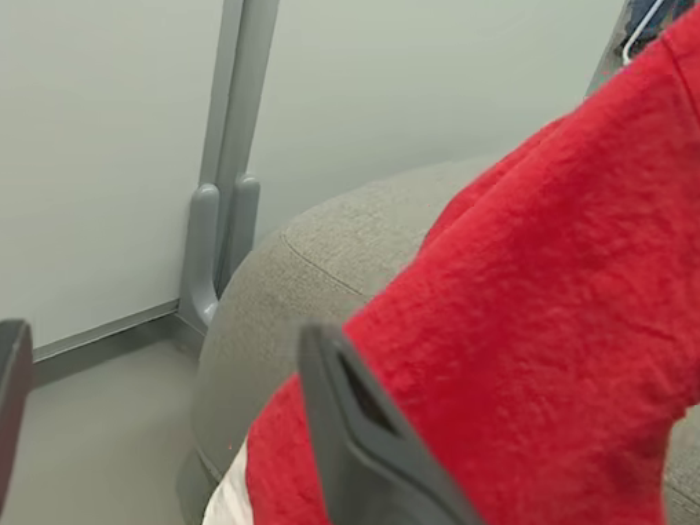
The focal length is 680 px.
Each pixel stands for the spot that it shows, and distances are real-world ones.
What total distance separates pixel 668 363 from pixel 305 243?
341 mm

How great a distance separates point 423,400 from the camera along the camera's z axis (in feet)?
0.644

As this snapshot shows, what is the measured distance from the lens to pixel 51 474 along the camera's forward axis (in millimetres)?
635

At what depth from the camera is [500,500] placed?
20.8cm

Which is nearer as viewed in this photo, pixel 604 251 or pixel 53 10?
pixel 604 251

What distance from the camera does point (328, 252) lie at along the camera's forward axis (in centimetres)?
50.6

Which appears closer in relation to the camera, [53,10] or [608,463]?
[608,463]

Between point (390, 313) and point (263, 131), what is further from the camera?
point (263, 131)

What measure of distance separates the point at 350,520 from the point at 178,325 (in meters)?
0.827

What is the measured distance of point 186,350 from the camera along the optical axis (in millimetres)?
871

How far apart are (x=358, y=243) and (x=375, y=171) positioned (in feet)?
1.854

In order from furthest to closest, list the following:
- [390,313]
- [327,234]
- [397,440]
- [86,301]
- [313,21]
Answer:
[313,21], [86,301], [327,234], [390,313], [397,440]

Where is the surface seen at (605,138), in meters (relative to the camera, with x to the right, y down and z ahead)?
(0.062, -0.031, 0.196)

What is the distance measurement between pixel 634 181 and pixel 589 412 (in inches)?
2.42

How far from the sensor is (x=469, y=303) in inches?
7.67

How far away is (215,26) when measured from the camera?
0.697 meters

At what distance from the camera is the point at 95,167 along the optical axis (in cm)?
64.3

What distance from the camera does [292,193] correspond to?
92.7 centimetres

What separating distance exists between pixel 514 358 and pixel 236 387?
1.148 feet

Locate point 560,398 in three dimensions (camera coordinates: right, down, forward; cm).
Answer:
(5.5, 3.7, 20.3)

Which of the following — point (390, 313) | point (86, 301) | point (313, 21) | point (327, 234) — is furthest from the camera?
point (313, 21)

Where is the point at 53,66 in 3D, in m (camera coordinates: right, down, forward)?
(-0.255, -0.177, 0.558)
